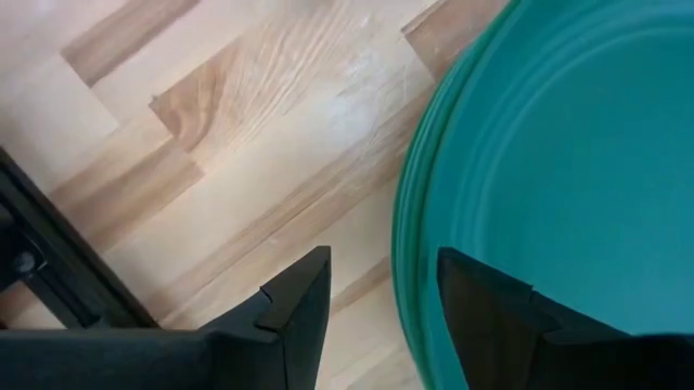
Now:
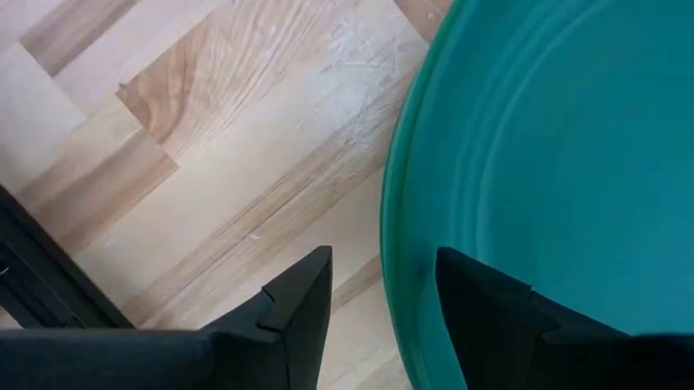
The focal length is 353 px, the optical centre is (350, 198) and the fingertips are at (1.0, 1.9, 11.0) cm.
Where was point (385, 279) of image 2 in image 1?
[396, 279]
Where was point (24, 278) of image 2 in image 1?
[60, 273]
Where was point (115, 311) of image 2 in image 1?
[138, 306]
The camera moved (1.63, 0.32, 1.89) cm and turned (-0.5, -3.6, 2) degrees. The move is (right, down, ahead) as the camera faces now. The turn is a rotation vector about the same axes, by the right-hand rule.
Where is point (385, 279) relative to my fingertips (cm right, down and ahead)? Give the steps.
Match in image 1: (396, 279)
Lens distortion: small
Corrected for the turn = (396, 279) rotated by (0.5, 3.6, -2) degrees = (421, 275)
Disparity in x = 421 − 385 = 36 px
Pixels from centre = 421 − 350 = 71 px
Depth = (focal length × move right − pixels from centre × move ahead) ÷ disparity = (353 × 1.63 − 71 × 1.89) ÷ 36 = (575.39 − 134.19) ÷ 36 = 441.2 ÷ 36 = 12.3 cm
Right of the camera = (x − centre x) × depth ÷ focal length = (385 − 350) × 12.3 ÷ 353 = 1.2 cm
Down from the camera = (y − centre y) × depth ÷ focal length = (279 − 198) × 12.3 ÷ 353 = 2.8 cm
Offset = (right, down, depth) − fingertips = (1.2, 2.8, 12.3) − (1.0, 1.9, 11.0) = (0.2, 0.9, 1.3) cm
Is that point where the fingertips would close? maybe
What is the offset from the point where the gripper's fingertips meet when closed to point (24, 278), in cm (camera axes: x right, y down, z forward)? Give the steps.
Match in image 1: (60, 273)
Lens distortion: small
Corrected for the turn = (60, 273) rotated by (0.5, 3.6, -2) degrees = (98, 276)
Disparity in x = 98 − 24 = 74 px
Pixels from centre = 98 − 350 = -252 px
Depth = (focal length × move right − pixels from centre × move ahead) ÷ disparity = (353 × 1.63 − (-252) × 1.89) ÷ 74 = (575.39 − (-476.28)) ÷ 74 = 1051.67 ÷ 74 = 14.2 cm
Right of the camera ≈ -13.3 cm
Down from the camera ≈ 3.3 cm
Offset = (right, down, depth) − fingertips = (-13.3, 3.3, 14.2) − (1.0, 1.9, 11.0) = (-14.3, 1.4, 3.2) cm
Is that point where the fingertips would close? no
